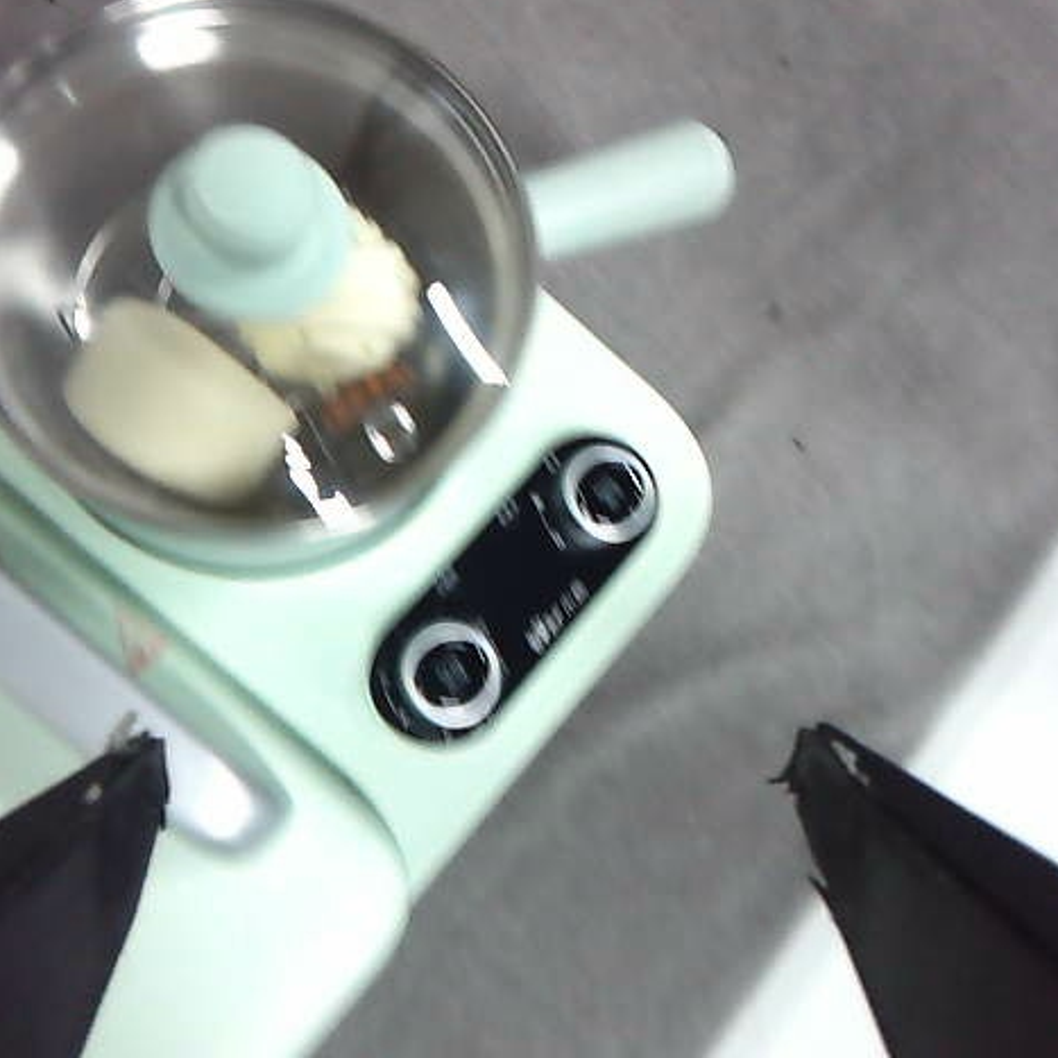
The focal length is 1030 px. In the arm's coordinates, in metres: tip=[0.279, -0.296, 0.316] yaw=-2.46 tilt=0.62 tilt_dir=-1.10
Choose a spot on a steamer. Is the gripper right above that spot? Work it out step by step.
Steamer: at (229, 268)
Going straight down, the gripper lands at: (387, 771)
Gap right in the image ≈ -0.046 m
Gap up in the image ≈ 0.117 m
Image right, in the arm's axes = (cos(yaw), sin(yaw)) = (cos(-2.46), sin(-2.46)) = (-0.777, -0.630)
Image up, in the arm's axes = (-sin(yaw), cos(yaw)) = (0.630, -0.777)
Move = gap right * image right + gap up * image up = -0.046 * (-0.777, -0.630) + 0.117 * (0.630, -0.777) = (0.109, -0.062) m
Target = tip + move = (0.279, -0.296) + (0.109, -0.062) = (0.388, -0.358) m
Distance to move = sqrt(0.109^2 + (-0.062)^2) = 0.125 m
Lined up (within 0.02 m)? 0.125 >= 0.02, so no
